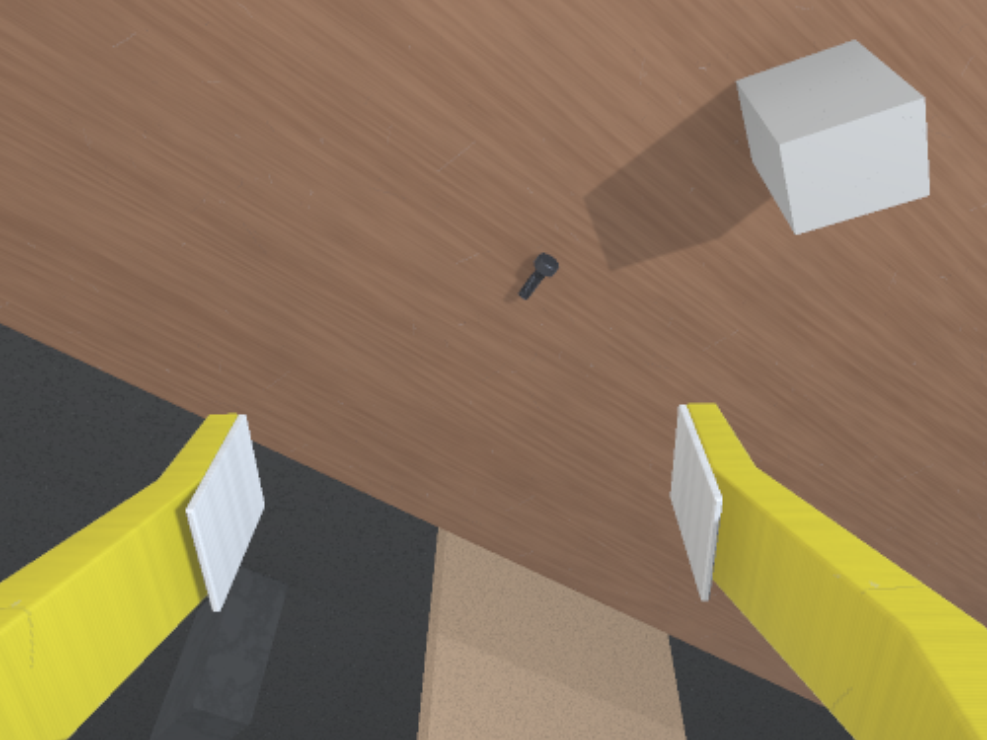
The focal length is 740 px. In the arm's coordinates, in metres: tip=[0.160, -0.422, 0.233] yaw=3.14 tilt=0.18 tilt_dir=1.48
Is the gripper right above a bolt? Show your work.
Bolt: at (539, 273)
Spot straight below the gripper: (490, 94)
Error right in the image ≈ 0.020 m
Error up in the image ≈ -0.085 m
Image right, in the arm's axes = (cos(yaw), sin(yaw)) = (cos(3.14), sin(3.14)) = (-1.000, 0.002)
Image up, in the arm's axes = (-sin(yaw), cos(yaw)) = (-0.002, -1.000)
Move = error right × image right + error up × image up = 0.020 × (-1.000, 0.002) + (-0.085) × (-0.002, -1.000) = (-0.020, 0.085) m
Target = tip + move = (0.160, -0.422) + (-0.020, 0.085) = (0.140, -0.337) m
Distance to move = √((-0.020)² + 0.085²) = 0.087 m
Lined up (within 0.02 m)? 0.087 ≥ 0.02, so no
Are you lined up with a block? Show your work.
Block: at (835, 137)
Spot straight below the gripper: (490, 94)
Error right in the image ≈ 0.120 m
Error up in the image ≈ 0.006 m (as if seen from straight overhead; perspective puts the point's pixel below the landing spot)
Image right, in the arm's axes = (cos(yaw), sin(yaw)) = (cos(3.14), sin(3.14)) = (-1.000, 0.002)
Image up, in the arm's axes = (-sin(yaw), cos(yaw)) = (-0.002, -1.000)
Move = error right × image right + error up × image up = 0.120 × (-1.000, 0.002) + 0.006 × (-0.002, -1.000) = (-0.120, -0.006) m
Target = tip + move = (0.160, -0.422) + (-0.120, -0.006) = (0.040, -0.428) m
Distance to move = √((-0.120)² + (-0.006)²) = 0.120 m
Lined up (within 0.02 m)? 0.120 ≥ 0.02, so no
